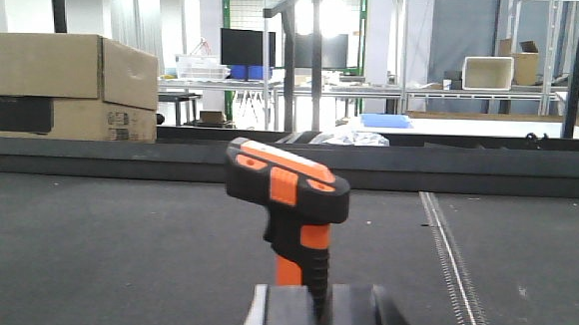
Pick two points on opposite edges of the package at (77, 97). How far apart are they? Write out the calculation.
True span ≈ 21.6 cm
Edge pixels: (77, 139), (79, 34)
Apparent span = √((79 − 77)² + (139 − 34)²) = 105 px
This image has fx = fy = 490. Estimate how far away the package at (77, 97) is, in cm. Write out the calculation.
Depth = focal length × true span ÷ apparent span = 490 × 21.6 ÷ 105 = 100.8 cm
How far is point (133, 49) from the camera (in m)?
1.151
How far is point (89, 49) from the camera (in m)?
1.018
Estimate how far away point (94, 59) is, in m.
1.021
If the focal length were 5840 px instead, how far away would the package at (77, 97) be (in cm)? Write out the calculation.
Depth = focal length × true span ÷ apparent span = 5840 × 21.6 ÷ 105 = 1201.4 cm
